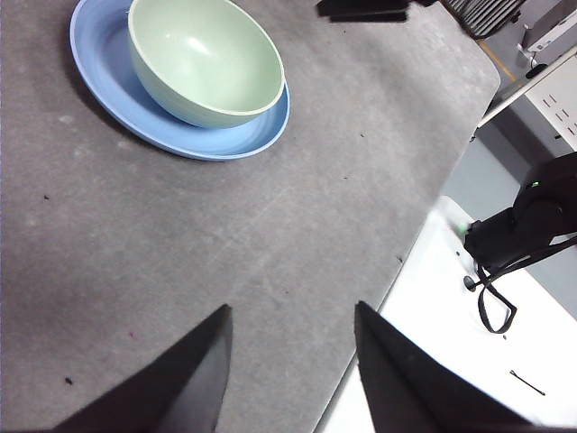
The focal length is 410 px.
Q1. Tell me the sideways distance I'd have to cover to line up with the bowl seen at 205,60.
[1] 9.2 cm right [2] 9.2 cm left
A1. [2] 9.2 cm left

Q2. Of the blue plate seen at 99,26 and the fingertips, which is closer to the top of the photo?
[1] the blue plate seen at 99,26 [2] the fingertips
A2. [1] the blue plate seen at 99,26

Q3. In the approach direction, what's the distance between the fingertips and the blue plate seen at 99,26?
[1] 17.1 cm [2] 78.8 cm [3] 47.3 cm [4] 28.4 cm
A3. [4] 28.4 cm

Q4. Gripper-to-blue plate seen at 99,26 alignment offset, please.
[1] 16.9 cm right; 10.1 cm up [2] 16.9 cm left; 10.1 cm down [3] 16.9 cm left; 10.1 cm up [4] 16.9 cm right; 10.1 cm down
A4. [3] 16.9 cm left; 10.1 cm up

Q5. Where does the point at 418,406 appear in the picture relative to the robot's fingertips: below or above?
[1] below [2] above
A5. [1] below

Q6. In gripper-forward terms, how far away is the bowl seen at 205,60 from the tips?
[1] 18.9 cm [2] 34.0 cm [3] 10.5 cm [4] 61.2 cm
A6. [2] 34.0 cm

